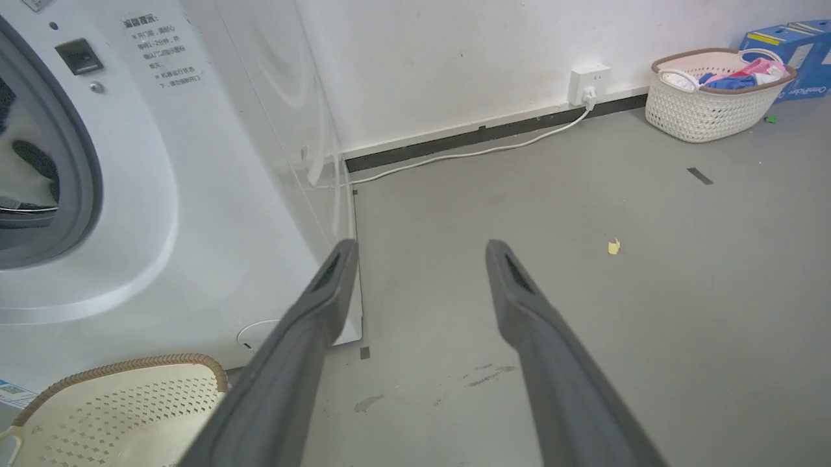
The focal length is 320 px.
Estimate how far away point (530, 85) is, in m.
0.833
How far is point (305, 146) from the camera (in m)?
0.434
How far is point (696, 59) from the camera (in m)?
0.838
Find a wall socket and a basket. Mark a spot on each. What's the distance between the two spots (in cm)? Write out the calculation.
Wall socket: at (593, 73), depth: about 80.7 cm
Basket: at (702, 114), depth: about 74.8 cm
Difference in the image plane: about 27.3 cm
Depth difference = 80.7 - 74.8 = 5.9 cm
Straight-line distance = sqrt(difference in the image plane^2 + depth difference^2) = sqrt(27.3^2 + 5.9^2) = 27.9 cm
